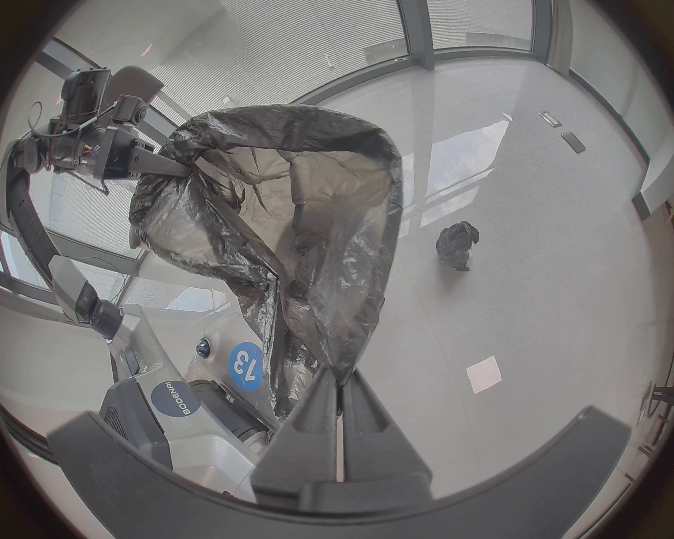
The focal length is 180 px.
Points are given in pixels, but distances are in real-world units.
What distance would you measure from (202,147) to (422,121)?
2.732 ft

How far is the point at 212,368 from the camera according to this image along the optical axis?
0.335 m

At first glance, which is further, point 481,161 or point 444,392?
point 481,161

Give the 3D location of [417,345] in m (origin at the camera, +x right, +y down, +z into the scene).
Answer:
(0.204, 0.193, 0.419)

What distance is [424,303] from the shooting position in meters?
0.439

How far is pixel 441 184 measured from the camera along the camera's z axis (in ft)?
1.661

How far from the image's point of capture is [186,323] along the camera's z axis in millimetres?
753

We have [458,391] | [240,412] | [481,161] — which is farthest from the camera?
[481,161]

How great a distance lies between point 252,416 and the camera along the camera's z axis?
0.282m

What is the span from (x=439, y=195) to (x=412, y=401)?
597mm

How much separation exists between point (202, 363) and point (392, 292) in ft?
1.694

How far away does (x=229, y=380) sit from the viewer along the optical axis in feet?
1.020

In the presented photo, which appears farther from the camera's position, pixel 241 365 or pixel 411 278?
pixel 411 278

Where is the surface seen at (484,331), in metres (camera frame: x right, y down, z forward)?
(0.375, 0.155, 0.369)

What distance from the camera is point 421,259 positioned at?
1.562 ft

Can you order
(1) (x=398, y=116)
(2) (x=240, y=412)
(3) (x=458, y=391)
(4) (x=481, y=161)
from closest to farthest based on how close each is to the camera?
1. (2) (x=240, y=412)
2. (3) (x=458, y=391)
3. (4) (x=481, y=161)
4. (1) (x=398, y=116)

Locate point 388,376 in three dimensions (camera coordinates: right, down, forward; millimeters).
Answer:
(133, 276, 422)

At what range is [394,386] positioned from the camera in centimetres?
40.9

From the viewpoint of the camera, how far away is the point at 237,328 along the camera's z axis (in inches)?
14.09

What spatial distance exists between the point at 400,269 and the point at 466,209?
28.2 cm

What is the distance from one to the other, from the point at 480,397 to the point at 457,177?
2.142 ft

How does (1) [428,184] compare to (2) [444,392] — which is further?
(1) [428,184]

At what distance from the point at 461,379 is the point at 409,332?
18.5 centimetres
